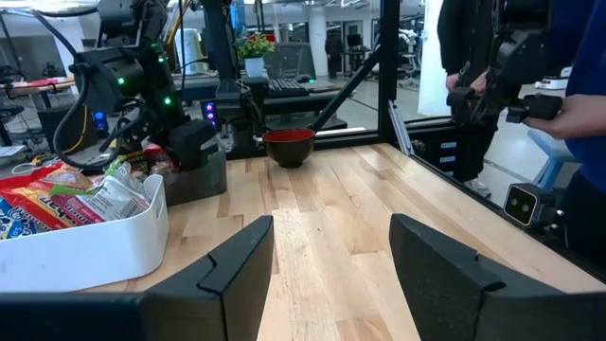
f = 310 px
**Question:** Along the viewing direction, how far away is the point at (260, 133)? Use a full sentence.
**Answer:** From the lens, the point at (260, 133) is about 80.8 cm away.

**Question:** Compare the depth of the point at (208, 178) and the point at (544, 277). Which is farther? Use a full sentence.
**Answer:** Depth comparison of the point at (208, 178) and the point at (544, 277): the farther is the point at (208, 178).

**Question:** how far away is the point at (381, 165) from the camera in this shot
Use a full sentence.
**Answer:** Relative to the camera, the point at (381, 165) sits at a depth of 65.8 cm.

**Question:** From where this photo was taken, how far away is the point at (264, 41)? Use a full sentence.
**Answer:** The estimated depth of the point at (264, 41) from the camera is 122.5 cm.

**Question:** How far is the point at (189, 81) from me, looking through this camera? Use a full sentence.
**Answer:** Measured from the camera, the point at (189, 81) is 123.0 cm away.

